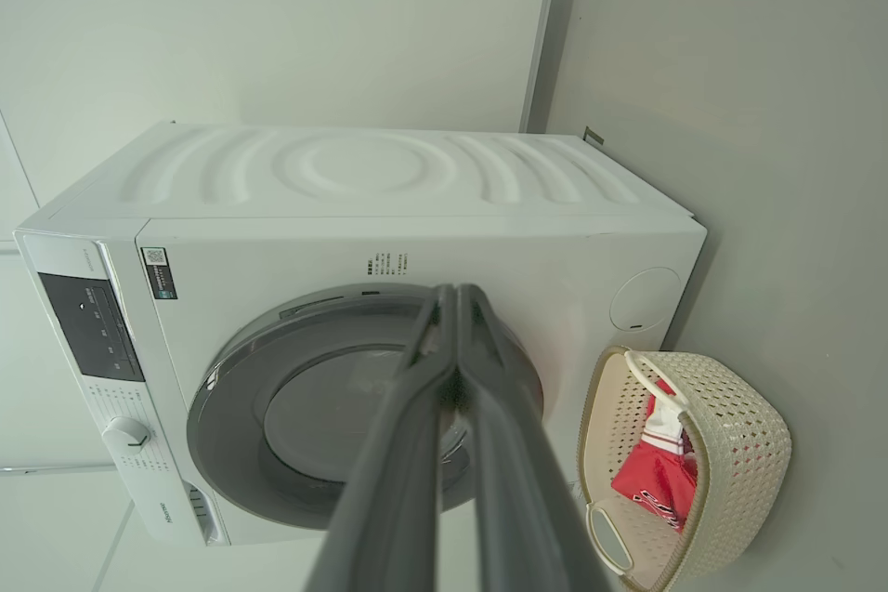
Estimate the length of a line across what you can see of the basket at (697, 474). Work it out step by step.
True span: about 25.0 cm
Opposite edges: (580, 463), (780, 483)
Span in pixels = sqrt((780 - 580)^2 + (483 - 463)^2) = 201 px
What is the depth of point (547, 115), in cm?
105.7
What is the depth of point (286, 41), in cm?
91.6
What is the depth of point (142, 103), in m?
0.928
